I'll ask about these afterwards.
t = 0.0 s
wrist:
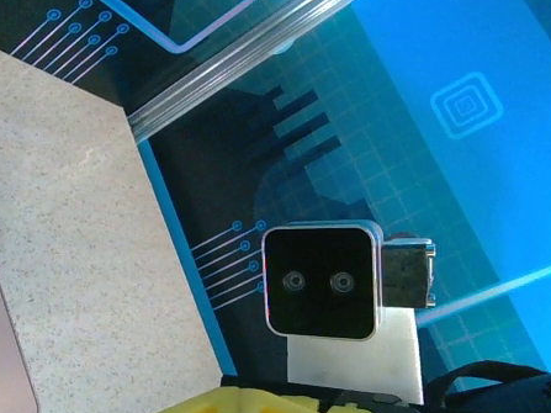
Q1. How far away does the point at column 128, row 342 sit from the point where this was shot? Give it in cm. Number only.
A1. 55.5

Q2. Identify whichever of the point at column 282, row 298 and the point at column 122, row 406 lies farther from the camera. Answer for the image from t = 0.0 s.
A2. point at column 122, row 406

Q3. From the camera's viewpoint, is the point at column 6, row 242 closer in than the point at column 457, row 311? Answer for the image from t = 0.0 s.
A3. Yes

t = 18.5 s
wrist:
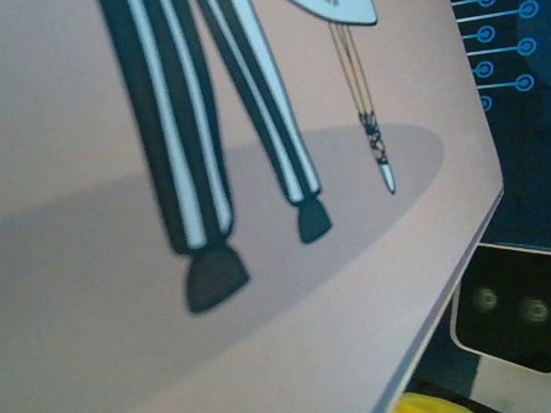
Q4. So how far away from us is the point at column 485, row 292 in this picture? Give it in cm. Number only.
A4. 18.2

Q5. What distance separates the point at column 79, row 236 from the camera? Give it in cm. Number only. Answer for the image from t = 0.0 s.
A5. 57.0

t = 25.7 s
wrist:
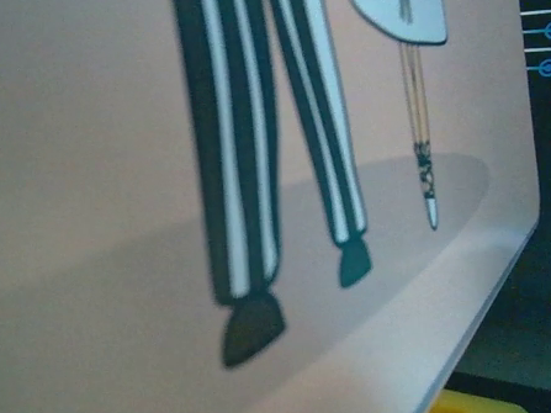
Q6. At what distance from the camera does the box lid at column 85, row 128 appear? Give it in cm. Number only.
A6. 3.3

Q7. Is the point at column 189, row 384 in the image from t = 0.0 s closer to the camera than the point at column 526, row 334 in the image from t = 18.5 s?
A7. No

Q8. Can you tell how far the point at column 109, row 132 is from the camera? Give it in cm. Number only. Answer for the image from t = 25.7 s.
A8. 3.5

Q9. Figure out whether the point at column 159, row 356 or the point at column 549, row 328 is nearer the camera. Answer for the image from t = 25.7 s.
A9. point at column 159, row 356

